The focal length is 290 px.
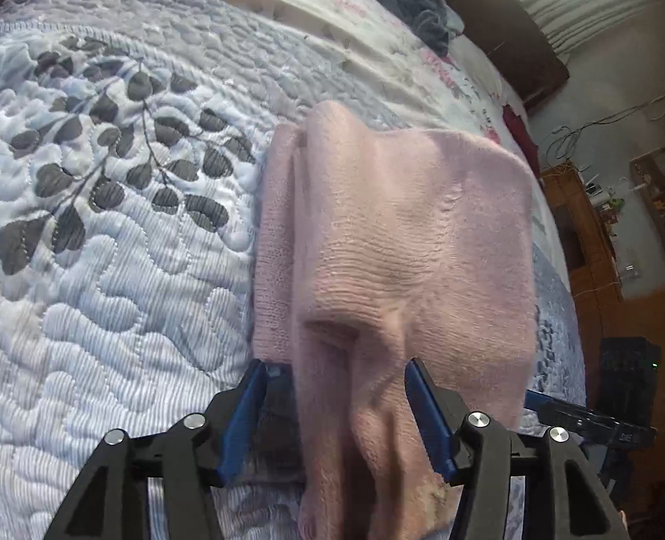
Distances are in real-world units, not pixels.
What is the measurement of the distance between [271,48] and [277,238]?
0.726ft

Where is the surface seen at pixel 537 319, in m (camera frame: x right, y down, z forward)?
(0.374, 0.084, 0.429)

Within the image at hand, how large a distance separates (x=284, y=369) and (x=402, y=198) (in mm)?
109

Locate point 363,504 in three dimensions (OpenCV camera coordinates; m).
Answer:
(0.015, 0.114, 0.107)

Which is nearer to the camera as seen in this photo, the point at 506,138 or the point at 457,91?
the point at 457,91

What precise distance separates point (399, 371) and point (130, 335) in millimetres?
116

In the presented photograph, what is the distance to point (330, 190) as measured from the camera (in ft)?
0.426

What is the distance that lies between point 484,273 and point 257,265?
0.132 metres

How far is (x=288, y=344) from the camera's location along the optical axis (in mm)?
126

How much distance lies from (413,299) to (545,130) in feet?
7.512

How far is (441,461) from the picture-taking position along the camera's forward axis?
0.213 feet

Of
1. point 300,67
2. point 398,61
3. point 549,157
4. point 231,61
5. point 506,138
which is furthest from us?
point 549,157

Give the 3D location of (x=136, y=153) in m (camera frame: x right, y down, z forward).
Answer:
(-0.105, -0.064, 0.121)

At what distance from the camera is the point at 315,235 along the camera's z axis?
122mm

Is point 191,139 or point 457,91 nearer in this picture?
point 191,139

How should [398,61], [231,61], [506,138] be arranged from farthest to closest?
[506,138], [398,61], [231,61]

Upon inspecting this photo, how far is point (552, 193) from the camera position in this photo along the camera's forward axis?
1.705 m

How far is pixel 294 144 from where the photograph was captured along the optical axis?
16.9cm

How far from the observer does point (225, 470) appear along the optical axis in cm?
5.8

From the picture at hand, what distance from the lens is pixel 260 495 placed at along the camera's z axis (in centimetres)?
10.2

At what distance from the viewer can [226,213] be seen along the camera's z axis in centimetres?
15.0

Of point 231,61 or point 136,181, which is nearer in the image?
point 136,181

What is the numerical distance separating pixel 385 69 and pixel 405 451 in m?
0.503
